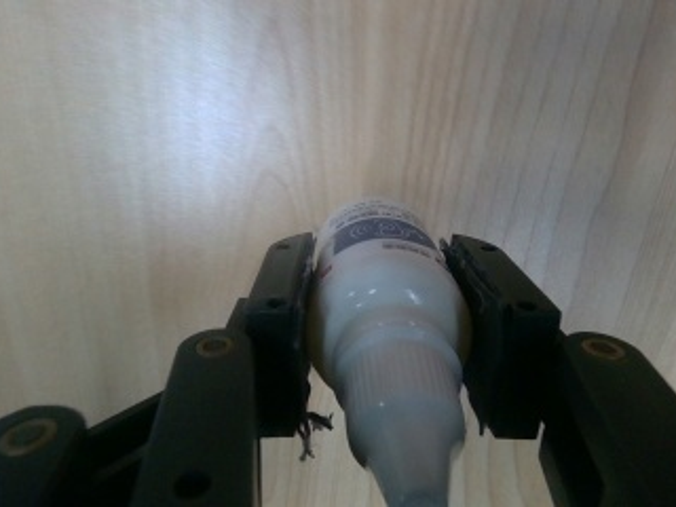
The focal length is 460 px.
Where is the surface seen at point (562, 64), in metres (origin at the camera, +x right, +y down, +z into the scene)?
(0.068, -0.057, 0.139)

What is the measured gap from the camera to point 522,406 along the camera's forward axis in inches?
3.07

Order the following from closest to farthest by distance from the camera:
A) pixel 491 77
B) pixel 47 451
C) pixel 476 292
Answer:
1. pixel 47 451
2. pixel 476 292
3. pixel 491 77

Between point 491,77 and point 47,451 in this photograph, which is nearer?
point 47,451

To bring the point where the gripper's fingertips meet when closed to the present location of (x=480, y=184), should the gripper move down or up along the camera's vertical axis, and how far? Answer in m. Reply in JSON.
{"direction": "up", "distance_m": 0.029}

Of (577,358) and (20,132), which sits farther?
(20,132)

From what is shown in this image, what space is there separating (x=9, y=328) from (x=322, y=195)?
5.46 inches

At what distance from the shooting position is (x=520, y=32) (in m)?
0.136

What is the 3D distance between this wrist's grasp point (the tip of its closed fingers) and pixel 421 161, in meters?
0.057

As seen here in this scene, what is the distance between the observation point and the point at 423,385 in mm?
65

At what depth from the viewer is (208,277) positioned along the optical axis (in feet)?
0.560

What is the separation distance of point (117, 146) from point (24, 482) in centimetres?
12.7

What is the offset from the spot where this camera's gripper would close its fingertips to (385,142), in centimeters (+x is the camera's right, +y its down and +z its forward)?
(0.7, -4.3, 3.7)

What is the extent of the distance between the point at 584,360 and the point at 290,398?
4.6cm

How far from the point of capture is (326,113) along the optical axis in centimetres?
14.7

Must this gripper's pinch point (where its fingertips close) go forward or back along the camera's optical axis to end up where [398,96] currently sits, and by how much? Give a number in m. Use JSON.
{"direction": "forward", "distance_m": 0.032}

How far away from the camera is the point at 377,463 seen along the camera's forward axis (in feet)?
0.198

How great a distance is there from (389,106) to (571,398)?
106 millimetres

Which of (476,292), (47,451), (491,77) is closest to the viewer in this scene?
(47,451)

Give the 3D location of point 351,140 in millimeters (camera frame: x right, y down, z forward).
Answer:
(4, -37, 150)

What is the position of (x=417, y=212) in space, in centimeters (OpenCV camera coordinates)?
(2.7, -1.4, 15.8)

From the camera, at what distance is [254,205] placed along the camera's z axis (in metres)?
0.159

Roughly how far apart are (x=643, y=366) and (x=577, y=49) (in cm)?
10.9

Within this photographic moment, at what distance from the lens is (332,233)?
10.2cm

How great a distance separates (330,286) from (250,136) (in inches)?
3.38

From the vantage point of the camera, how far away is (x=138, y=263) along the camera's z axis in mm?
170
